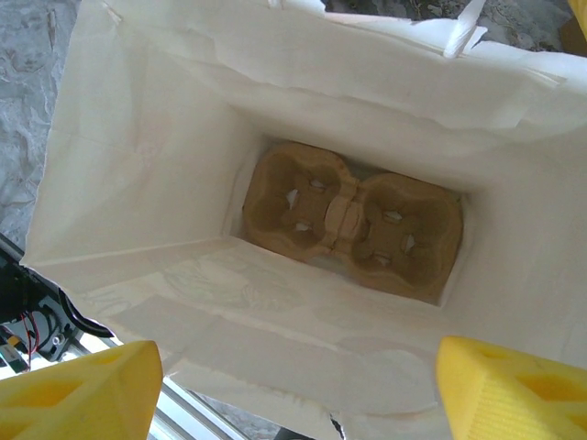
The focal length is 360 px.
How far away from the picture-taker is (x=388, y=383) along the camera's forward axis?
142 mm

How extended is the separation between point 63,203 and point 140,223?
0.05 m

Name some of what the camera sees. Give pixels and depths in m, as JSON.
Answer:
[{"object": "brown pulp two-cup carrier", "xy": [353, 225], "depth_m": 0.318}]

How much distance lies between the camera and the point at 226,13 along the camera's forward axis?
139mm

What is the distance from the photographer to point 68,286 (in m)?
0.15

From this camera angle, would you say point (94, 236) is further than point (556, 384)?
Yes

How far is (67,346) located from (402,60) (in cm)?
50.0

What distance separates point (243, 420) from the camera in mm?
402

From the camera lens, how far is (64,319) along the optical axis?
1.433ft

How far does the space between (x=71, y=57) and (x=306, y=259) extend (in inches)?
9.43

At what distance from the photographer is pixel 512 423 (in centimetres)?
6.3

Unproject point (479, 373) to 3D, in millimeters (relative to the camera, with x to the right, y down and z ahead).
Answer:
(38, 32, 73)

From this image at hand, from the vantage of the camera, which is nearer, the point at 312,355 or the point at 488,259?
the point at 312,355

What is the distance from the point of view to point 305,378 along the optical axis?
5.64 inches

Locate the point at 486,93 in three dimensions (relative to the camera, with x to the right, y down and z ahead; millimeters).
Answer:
(70, -46, 129)

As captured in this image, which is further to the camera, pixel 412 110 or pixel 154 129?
pixel 154 129

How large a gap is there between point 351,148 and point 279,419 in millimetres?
214

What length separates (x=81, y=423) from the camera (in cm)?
6.2
